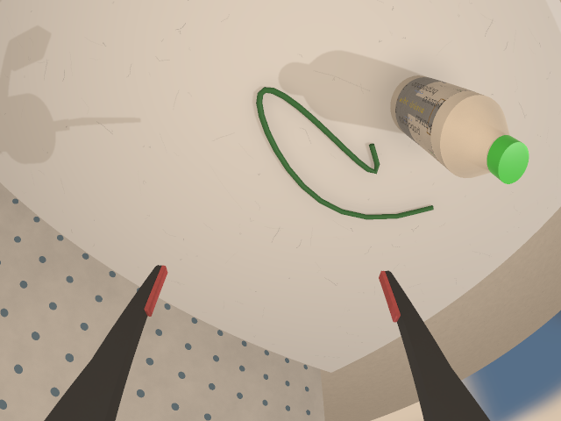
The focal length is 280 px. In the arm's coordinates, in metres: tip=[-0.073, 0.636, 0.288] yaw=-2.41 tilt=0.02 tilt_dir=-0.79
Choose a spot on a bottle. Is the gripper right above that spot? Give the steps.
Bottle: pixel (458, 129)
Where the gripper would land: (277, 130)
Error right in the picture ≈ 0.126 m
Error up in the picture ≈ 0.046 m
Picture right, in the arm's axes = (cos(yaw), sin(yaw)) = (cos(-2.41), sin(-2.41)) = (-0.744, -0.668)
Picture up, in the arm's axes = (-sin(yaw), cos(yaw)) = (0.668, -0.744)
Move = error right × picture right + error up × picture up = 0.126 × (-0.744, -0.668) + 0.046 × (0.668, -0.744) = (-0.063, -0.118) m
New position = tip + move = (-0.073, 0.636) + (-0.063, -0.118) = (-0.136, 0.518) m
Length of the move = √((-0.063)² + (-0.118)²) = 0.134 m
Lined up (within 0.02 m)? 0.134 ≥ 0.02, so no
